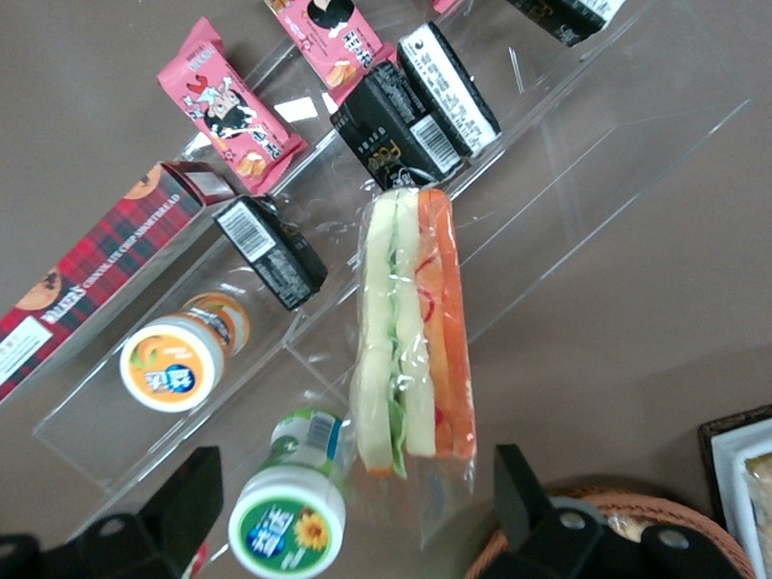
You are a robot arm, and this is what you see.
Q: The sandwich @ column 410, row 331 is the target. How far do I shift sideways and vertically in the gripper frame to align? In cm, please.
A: Right by 1.8 cm, up by 2.7 cm.
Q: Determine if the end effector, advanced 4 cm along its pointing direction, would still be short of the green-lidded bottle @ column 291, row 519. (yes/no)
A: Yes.
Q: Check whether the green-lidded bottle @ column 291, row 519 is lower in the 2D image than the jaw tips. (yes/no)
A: Yes.
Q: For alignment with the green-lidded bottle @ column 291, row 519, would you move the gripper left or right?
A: Left.
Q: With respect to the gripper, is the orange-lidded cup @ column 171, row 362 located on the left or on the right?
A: Left.
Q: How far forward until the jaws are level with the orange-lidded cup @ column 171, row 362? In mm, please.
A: About 110 mm.
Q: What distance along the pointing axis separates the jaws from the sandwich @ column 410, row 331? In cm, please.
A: About 6.1 cm.
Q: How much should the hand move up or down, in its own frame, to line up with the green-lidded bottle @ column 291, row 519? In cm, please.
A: Down by 6.3 cm.
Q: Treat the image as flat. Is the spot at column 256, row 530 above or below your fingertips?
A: Below.
